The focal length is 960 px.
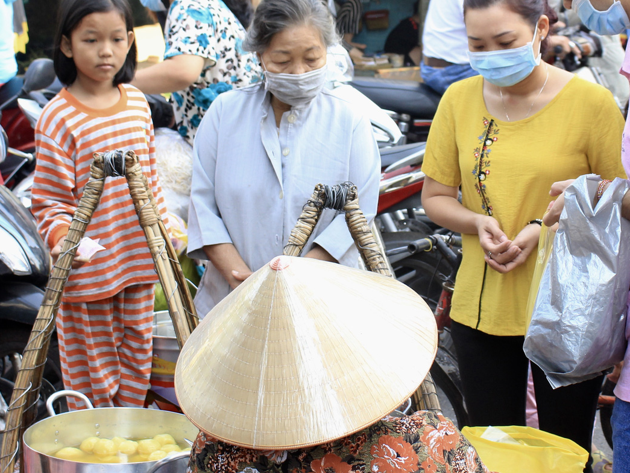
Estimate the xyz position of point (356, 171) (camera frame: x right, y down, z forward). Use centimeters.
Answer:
(12, -19, 284)

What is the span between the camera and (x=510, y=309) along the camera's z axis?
2583 mm

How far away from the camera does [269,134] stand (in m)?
2.81

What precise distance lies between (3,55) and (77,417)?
5.15 metres

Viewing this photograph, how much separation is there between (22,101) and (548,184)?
2667 millimetres

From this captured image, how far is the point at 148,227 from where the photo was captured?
246 cm

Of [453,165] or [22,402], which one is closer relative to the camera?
[22,402]

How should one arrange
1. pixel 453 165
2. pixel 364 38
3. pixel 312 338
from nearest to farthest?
pixel 312 338
pixel 453 165
pixel 364 38

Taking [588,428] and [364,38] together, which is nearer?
[588,428]

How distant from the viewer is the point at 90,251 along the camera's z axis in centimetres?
280

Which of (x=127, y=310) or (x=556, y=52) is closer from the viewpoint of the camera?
(x=127, y=310)

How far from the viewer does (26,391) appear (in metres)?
2.33

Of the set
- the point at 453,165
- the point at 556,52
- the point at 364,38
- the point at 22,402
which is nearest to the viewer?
the point at 22,402

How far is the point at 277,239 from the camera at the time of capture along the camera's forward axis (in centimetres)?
280

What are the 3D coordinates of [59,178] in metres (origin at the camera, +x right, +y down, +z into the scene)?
(-0.79, -0.18, 3.09)

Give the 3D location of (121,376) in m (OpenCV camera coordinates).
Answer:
(-0.62, 0.45, 3.22)

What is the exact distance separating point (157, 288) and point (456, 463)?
6.12 feet

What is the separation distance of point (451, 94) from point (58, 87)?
2.84 metres

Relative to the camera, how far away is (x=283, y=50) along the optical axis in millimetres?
2724

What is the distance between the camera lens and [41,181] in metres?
3.11

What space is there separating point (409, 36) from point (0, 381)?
29.0 ft

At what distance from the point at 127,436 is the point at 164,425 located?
98mm

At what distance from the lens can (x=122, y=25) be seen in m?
3.23
